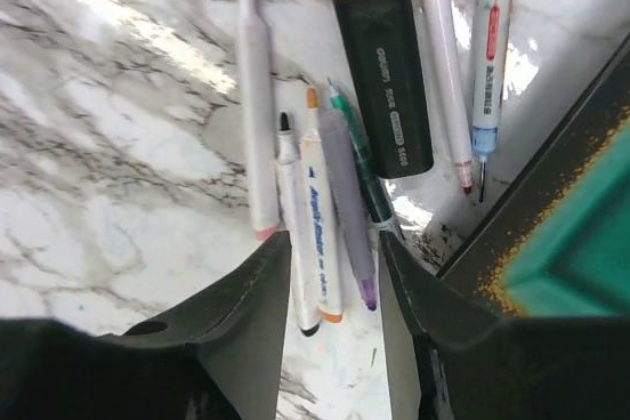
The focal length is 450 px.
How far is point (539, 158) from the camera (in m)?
0.164
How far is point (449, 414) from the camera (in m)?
0.056
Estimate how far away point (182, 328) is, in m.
0.074
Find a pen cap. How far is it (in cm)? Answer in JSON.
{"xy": [332, 123], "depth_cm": 17.1}
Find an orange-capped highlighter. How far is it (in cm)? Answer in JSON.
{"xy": [373, 6], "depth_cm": 15.4}
